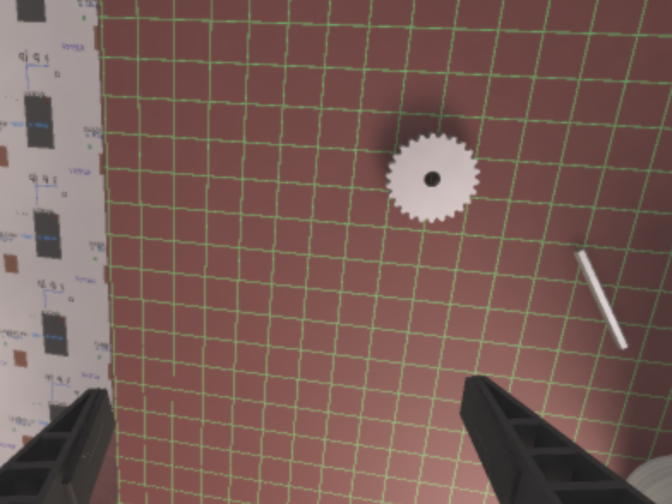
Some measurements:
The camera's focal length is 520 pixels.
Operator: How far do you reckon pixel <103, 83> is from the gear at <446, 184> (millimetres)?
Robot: 183 mm.
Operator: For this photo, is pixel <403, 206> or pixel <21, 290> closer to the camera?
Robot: Pixel <403, 206>.
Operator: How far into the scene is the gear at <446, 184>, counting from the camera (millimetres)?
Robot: 260 mm.
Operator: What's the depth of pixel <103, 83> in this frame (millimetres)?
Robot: 260 mm.
